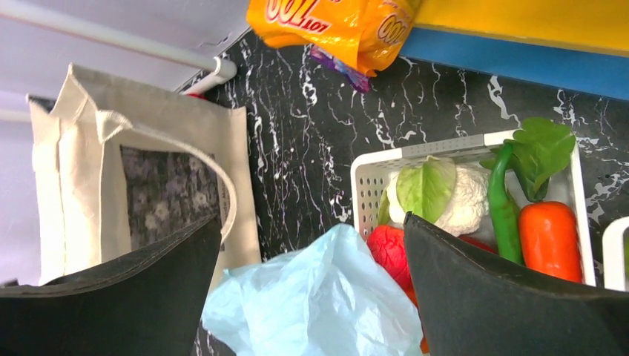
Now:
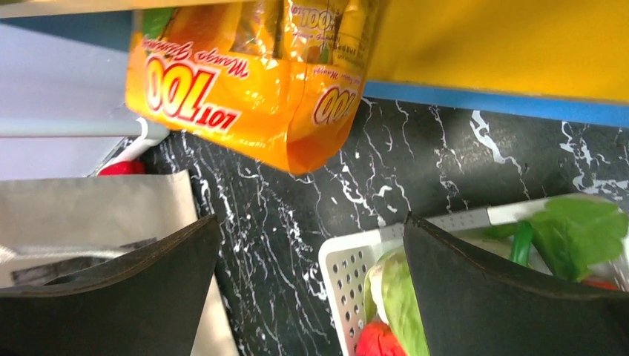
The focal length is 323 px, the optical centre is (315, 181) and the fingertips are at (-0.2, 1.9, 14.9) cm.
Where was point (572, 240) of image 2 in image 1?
[540, 163]
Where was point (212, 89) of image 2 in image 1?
[315, 7]
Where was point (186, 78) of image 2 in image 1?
[299, 0]
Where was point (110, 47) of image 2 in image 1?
out of view
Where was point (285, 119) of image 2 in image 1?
[360, 29]
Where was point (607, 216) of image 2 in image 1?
[564, 139]
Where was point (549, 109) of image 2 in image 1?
[549, 75]
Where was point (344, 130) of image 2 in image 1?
[392, 55]
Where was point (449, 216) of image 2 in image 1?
[456, 139]
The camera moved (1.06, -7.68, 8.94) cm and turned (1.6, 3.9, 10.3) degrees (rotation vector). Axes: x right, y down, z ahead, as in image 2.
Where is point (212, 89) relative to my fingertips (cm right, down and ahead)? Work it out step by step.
In image 1: (315, 7)
Lens distortion: small
Without the rotation = (315, 7) rotated by (-1.6, -3.9, -10.3) degrees = (263, 22)
Disparity in y = 22 - 89 = -67 px
Pixels from centre = 22 - 181 = -159 px
Depth = (focal length * move down - pixels from centre * move ahead) / disparity = (323 * (-7.68) - (-159) * 8.94) / (-67) = (-2480.64 - (-1421.46)) / (-67) = -1059.18 / (-67) = 15.8 cm
Right of the camera = (x - centre x) * depth / focal length = (212 - 315) * 15.8 / 323 = -5.0 cm
Down from the camera = (y - centre y) * depth / focal length = (89 - 181) * 15.8 / 323 = -4.5 cm
Offset = (right, down, depth) - fingertips = (-5.0, -4.5, 15.8) - (-0.2, 1.9, 14.9) = (-4.8, -6.4, 0.9) cm
Between the fingers? no
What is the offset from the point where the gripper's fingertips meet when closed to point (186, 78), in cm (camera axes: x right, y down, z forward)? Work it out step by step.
In image 1: (299, 0)
Lens distortion: small
Without the rotation = (299, 0) rotated by (-1.6, -3.9, -10.3) degrees = (246, 18)
Disparity in x = 246 - 186 = 60 px
Pixels from centre = 246 - 315 = -69 px
Depth = (focal length * move right - pixels from centre * move ahead) / disparity = (323 * 1.06 - (-69) * 8.94) / 60 = (342.38 - (-616.86)) / 60 = 959.24 / 60 = 16.0 cm
Right of the camera = (x - centre x) * depth / focal length = (186 - 315) * 16.0 / 323 = -6.4 cm
Down from the camera = (y - centre y) * depth / focal length = (78 - 181) * 16.0 / 323 = -5.1 cm
Offset = (right, down, depth) - fingertips = (-6.4, -5.1, 16.0) - (-0.2, 1.9, 14.9) = (-6.2, -7.0, 1.1) cm
Between the fingers? no
